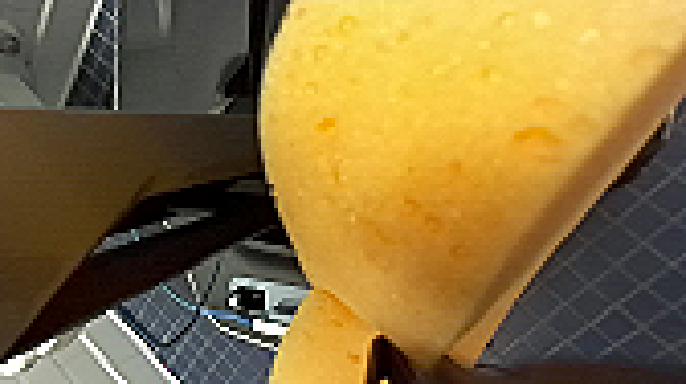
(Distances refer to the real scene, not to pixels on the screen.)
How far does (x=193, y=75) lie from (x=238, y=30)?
0.281 feet

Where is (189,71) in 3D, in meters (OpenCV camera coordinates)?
(-0.191, -0.165, 0.473)

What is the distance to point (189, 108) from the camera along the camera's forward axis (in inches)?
18.52

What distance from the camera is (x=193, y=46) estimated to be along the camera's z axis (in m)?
0.471

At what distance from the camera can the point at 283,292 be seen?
0.439 metres

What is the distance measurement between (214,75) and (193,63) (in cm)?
3.9

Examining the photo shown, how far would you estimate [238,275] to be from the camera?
1.509 feet

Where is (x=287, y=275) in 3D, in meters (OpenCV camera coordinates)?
(-0.056, 0.099, 0.438)

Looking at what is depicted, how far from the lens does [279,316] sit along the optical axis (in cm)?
41.2

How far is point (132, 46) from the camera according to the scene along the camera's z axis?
507 millimetres

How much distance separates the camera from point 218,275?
47.1 centimetres

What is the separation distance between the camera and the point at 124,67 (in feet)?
1.678

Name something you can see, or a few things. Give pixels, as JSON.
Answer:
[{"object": "orange-yellow sponge", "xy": [438, 153]}]
